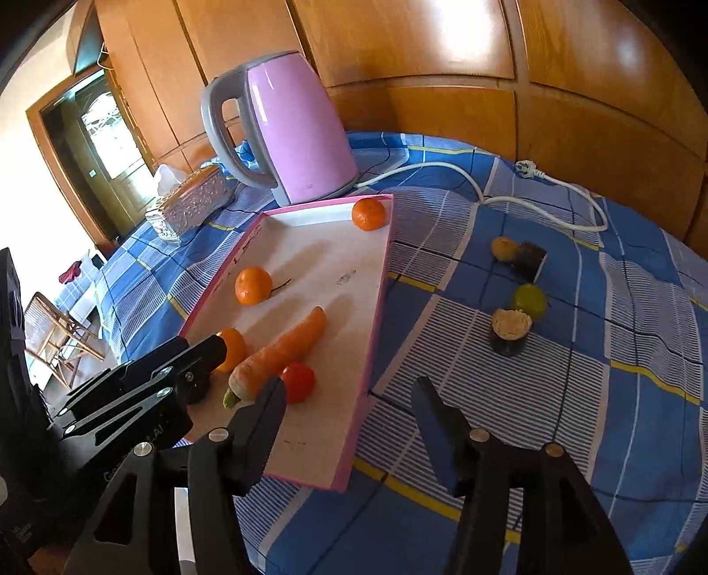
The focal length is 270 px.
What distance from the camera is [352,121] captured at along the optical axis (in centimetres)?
45.1

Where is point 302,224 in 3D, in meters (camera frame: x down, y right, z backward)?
(-0.112, -0.061, -0.348)

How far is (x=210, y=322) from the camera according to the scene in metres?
0.259

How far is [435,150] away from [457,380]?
1.304 feet

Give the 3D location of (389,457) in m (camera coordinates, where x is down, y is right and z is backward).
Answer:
(0.094, 0.026, -0.153)

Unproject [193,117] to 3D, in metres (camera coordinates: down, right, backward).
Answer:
(-0.636, -0.516, -0.628)

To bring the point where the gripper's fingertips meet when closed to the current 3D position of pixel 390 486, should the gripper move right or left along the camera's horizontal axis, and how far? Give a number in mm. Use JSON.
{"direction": "right", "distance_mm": 25}

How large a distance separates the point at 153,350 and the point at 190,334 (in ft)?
0.328

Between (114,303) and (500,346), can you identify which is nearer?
(500,346)

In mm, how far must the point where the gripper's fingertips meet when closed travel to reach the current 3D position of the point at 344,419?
59

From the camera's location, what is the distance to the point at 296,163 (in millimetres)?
328

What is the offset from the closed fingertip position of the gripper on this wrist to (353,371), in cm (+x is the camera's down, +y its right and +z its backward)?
(0.9, 0.3, -6.7)

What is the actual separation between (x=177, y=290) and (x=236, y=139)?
58.5 centimetres

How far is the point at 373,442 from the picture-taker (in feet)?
0.531

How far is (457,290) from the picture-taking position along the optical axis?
22.8 cm

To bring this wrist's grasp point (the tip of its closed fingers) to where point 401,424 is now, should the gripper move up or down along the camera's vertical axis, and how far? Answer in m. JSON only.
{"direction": "down", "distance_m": 0.040}

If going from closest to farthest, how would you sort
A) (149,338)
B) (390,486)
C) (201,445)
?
(201,445) → (390,486) → (149,338)

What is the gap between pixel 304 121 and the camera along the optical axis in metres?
0.292

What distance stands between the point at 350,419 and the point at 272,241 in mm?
268

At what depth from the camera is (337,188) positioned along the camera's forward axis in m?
0.367

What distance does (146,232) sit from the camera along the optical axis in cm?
62.4

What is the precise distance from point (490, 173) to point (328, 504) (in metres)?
0.437

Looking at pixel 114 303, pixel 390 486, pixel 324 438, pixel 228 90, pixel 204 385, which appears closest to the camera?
pixel 390 486

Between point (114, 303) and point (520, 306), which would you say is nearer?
point (520, 306)

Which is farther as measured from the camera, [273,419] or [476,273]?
[476,273]

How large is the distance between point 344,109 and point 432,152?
0.203 metres

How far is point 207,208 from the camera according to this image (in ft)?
1.551
